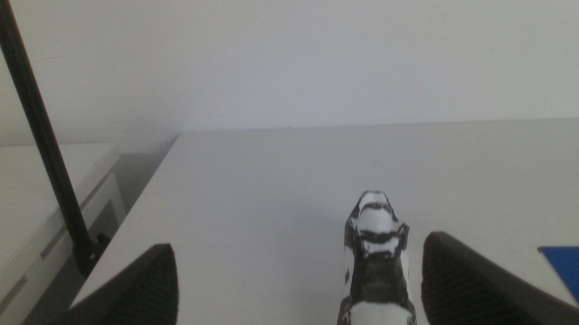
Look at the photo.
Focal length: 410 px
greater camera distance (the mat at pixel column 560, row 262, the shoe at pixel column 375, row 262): the mat
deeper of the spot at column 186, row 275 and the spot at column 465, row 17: the spot at column 465, row 17
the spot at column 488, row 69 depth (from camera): 61.0 centimetres
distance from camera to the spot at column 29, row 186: 53.4 centimetres
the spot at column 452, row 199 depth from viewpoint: 45.8 centimetres
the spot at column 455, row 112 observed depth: 64.4 centimetres
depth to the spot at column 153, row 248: 11.1 centimetres
